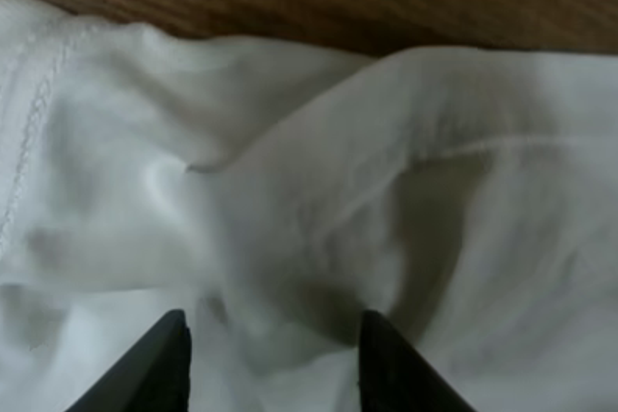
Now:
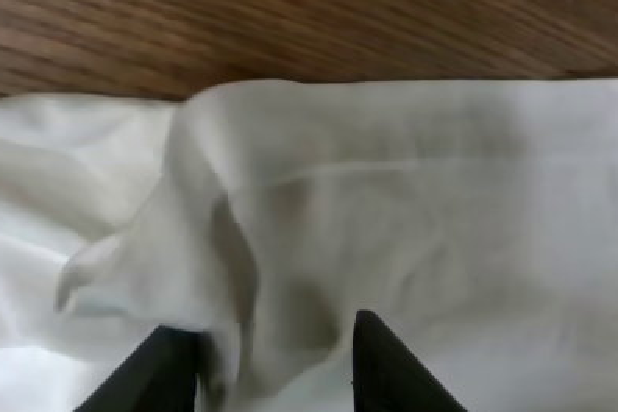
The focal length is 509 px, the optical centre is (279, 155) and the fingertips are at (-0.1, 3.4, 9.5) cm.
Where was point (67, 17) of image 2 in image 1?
out of view
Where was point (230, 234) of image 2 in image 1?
[402, 202]
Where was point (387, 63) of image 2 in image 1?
[561, 35]
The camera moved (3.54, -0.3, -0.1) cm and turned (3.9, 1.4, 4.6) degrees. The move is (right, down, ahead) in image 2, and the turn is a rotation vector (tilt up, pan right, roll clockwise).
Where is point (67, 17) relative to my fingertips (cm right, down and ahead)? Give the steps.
Match in image 1: out of view, so can't triangulate
Depth ~ 10.2 cm
Right of the camera = (x - centre x) * depth / focal length = (67 - 279) * 10.2 / 509 = -4.2 cm
Down from the camera = (y - centre y) * depth / focal length = (17 - 155) * 10.2 / 509 = -2.8 cm
Offset = (right, down, depth) - fingertips = (-4.2, -2.8, 10.2) - (-0.1, 3.4, 9.5) = (-4.1, -6.2, 0.7) cm
Would closing now pinch that exact spot? no
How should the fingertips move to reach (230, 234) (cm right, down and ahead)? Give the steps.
Match in image 1: (402, 202)
Lens distortion: small
Without the rotation = (402, 202) rotated by (-3.9, -1.4, -4.6) degrees = (395, 227)
Shift in x = 395 - 230 = 165 px
Pixels from centre = 395 - 279 = 116 px
Depth = (focal length * move right - pixels from centre * move ahead) / shift = (509 * 3.54 - 116 * (-0.1)) / 165 = (1801.86 - (-11.6)) / 165 = 1813.46 / 165 = 11.0 cm
Right of the camera = (x - centre x) * depth / focal length = (230 - 279) * 11.0 / 509 = -1.1 cm
Down from the camera = (y - centre y) * depth / focal length = (234 - 155) * 11.0 / 509 = 1.7 cm
Offset = (right, down, depth) - fingertips = (-1.1, 1.7, 11.0) - (-0.1, 3.4, 9.5) = (-1.0, -1.7, 1.5) cm
Would closing now pinch that exact spot? no
